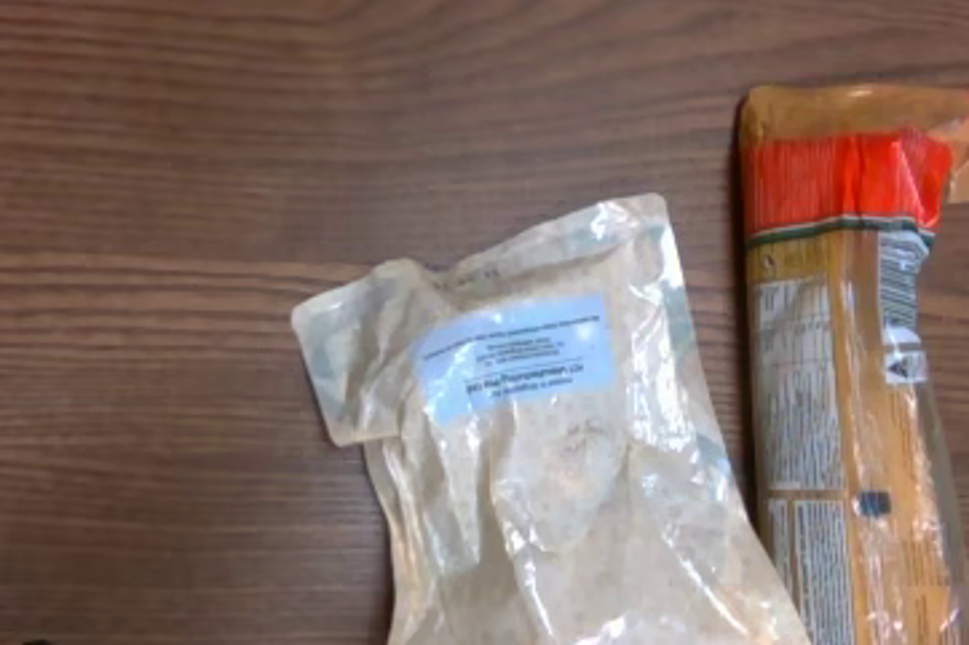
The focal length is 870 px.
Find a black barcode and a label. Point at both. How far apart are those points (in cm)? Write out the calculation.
Black barcode: pixel (898, 244), depth ≈ 31.0 cm
Label: pixel (523, 351), depth ≈ 30.7 cm
Difference in the image plane ≈ 13.9 cm
Depth difference = 31.0 - 30.7 = 0.3 cm
Total distance = √(difference in the image plane² + depth difference²) = √(13.9² + 0.3²) = 13.9 cm
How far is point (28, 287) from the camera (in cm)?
30.9
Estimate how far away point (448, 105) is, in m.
0.346
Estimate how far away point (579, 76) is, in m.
0.359
